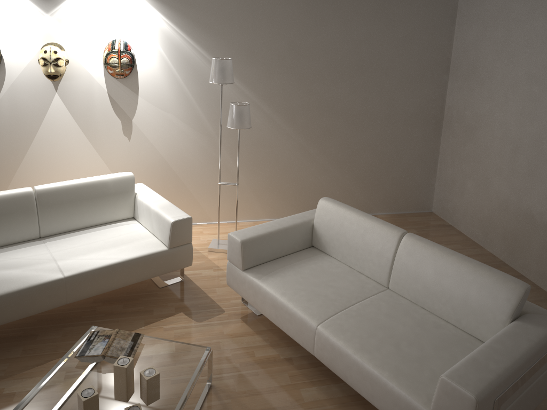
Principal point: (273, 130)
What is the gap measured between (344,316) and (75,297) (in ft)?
5.47

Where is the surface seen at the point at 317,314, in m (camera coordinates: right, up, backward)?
(0.24, -1.02, -2.59)

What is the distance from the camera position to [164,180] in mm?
4431

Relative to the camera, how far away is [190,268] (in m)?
3.77

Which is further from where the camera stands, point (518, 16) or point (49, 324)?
point (518, 16)

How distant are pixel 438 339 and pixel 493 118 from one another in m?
2.46

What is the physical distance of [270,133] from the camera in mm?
4570

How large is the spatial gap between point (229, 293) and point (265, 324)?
44 cm

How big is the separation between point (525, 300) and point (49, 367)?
259 centimetres

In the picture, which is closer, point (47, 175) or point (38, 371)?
point (38, 371)

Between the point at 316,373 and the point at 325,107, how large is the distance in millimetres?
2561

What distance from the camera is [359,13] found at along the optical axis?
4.51 metres

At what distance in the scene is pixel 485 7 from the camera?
434cm

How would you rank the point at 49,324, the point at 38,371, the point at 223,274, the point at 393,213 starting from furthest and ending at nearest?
1. the point at 393,213
2. the point at 223,274
3. the point at 49,324
4. the point at 38,371

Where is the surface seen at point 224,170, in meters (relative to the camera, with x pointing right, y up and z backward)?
(-0.48, -0.39, -4.55)

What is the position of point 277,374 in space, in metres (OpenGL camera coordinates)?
(0.02, -1.39, -2.67)

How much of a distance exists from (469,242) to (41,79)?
164 inches

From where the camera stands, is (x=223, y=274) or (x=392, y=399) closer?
(x=392, y=399)

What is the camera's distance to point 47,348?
278 cm

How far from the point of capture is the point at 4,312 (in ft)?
8.77

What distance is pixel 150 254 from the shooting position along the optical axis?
321 centimetres

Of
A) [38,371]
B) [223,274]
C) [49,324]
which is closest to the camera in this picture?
[38,371]

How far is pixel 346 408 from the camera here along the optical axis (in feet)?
8.03
